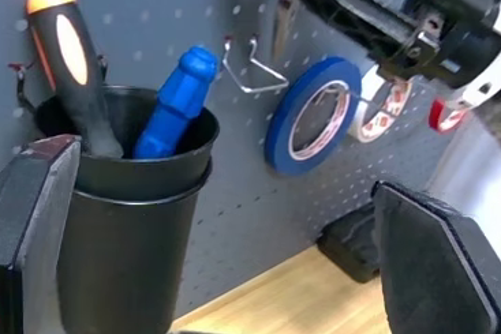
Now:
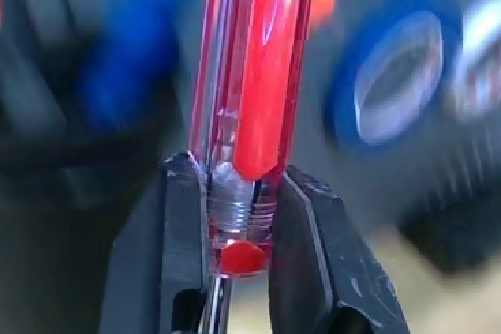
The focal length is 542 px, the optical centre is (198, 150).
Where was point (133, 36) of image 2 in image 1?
[179, 104]
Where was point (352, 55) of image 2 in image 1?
[287, 104]
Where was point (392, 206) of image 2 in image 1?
[311, 222]
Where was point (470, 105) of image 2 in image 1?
[367, 139]
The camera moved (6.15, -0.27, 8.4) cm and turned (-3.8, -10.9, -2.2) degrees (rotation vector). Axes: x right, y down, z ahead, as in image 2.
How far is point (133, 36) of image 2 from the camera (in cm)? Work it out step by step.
Match in image 1: (179, 104)
Lens distortion: small
Without the rotation = (179, 104) rotated by (3.8, 10.9, 2.2) degrees = (286, 68)
Parallax in x = 286 − 133 = 153 px
Pixels from centre = 286 − 198 = 88 px
Depth = (focal length × move right − pixels from centre × move ahead) / parallax = (542 × 6.15 − 88 × 8.4) / 153 = (3333.3 − 739.2) / 153 = 2594.1 / 153 = 17.0 cm
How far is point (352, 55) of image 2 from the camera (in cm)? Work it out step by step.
Match in image 1: (287, 104)
Lens distortion: small
Without the rotation = (287, 104) rotated by (3.8, 10.9, 2.2) degrees = (401, 70)
Parallax in x = 401 − 352 = 49 px
Pixels from centre = 401 − 198 = 203 px
Depth = (focal length × move right − pixels from centre × move ahead) / parallax = (542 × 6.15 − 203 × 8.4) / 49 = (3333.3 − 1705.2) / 49 = 1628.1 / 49 = 33.2 cm
